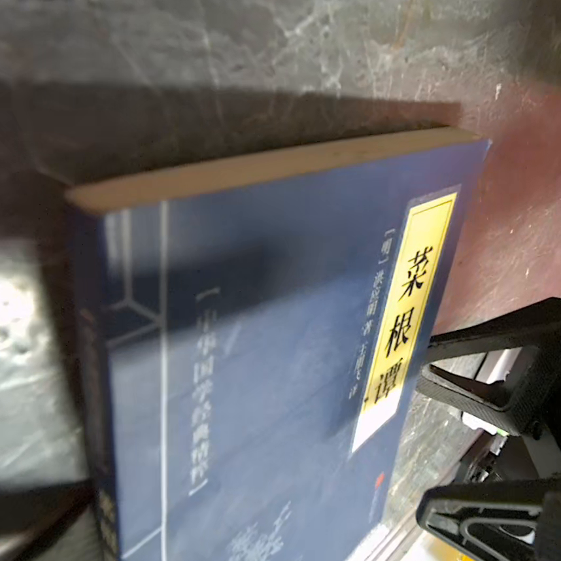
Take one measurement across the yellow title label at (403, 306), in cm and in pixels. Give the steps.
True size ≈ 8.9 cm
Endpoints: (369, 436), (433, 198)
Size in the image = √((433 - 369)² + (436 - 198)²) = 246 px
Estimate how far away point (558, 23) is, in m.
0.192
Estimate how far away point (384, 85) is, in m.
0.116
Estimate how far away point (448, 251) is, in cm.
15.8
